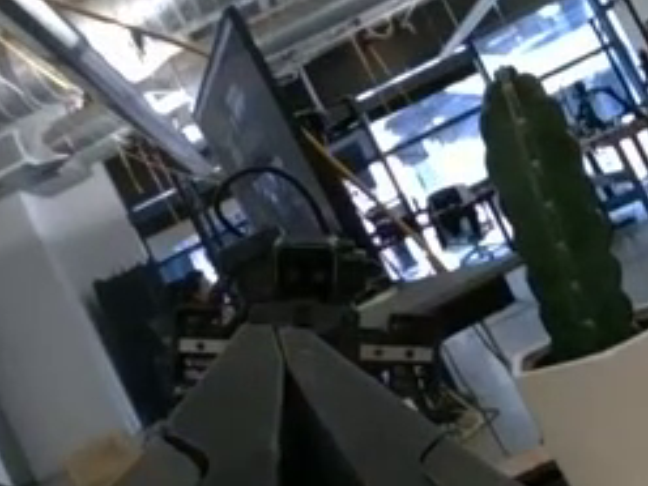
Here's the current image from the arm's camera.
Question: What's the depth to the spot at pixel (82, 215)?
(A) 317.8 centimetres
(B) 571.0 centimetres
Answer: B

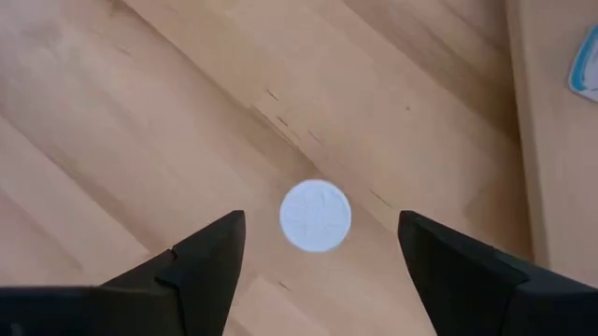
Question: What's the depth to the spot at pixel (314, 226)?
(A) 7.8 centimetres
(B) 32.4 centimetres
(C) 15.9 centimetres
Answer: C

